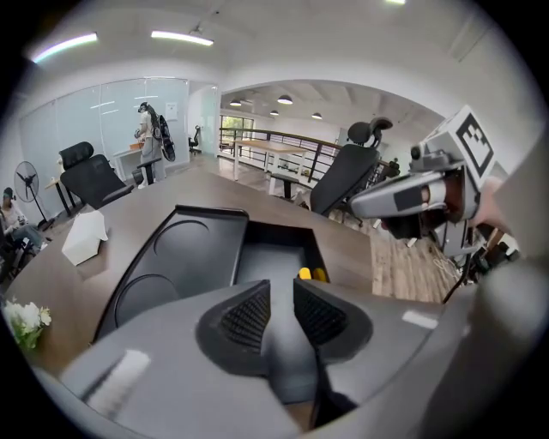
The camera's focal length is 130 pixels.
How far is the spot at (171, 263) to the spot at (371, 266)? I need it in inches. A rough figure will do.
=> approx. 15 inches
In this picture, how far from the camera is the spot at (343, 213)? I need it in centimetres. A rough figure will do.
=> approx. 202 centimetres
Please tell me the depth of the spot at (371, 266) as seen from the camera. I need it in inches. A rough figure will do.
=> approx. 10 inches
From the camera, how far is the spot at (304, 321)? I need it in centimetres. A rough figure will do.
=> approx. 9 centimetres
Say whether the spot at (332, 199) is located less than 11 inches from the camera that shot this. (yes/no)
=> no
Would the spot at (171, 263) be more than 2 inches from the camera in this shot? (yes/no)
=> yes
